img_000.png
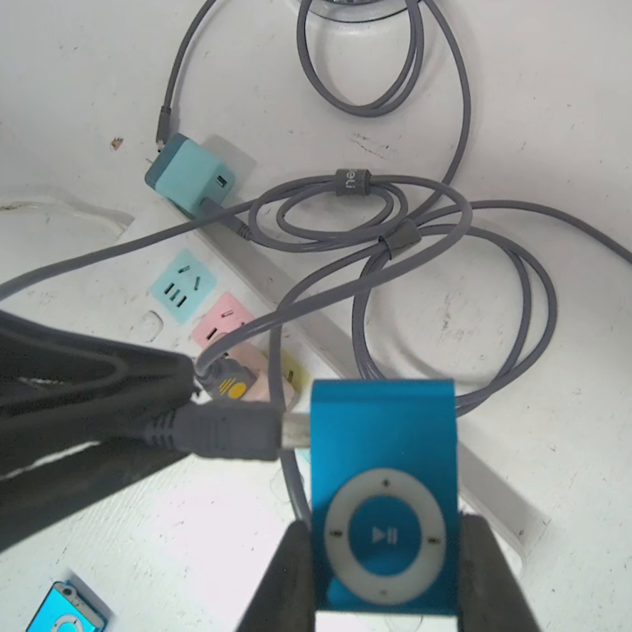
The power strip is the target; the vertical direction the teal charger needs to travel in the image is down.
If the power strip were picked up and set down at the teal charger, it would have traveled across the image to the left.
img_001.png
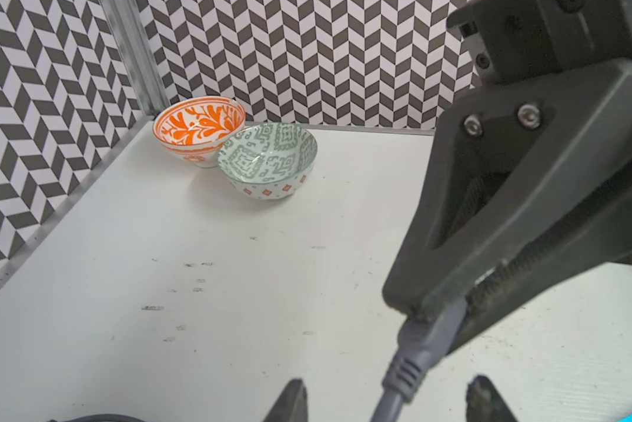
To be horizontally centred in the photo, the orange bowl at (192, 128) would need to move right.
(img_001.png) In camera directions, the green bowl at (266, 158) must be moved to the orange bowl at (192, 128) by 111 mm left, 39 mm up and 24 mm forward.
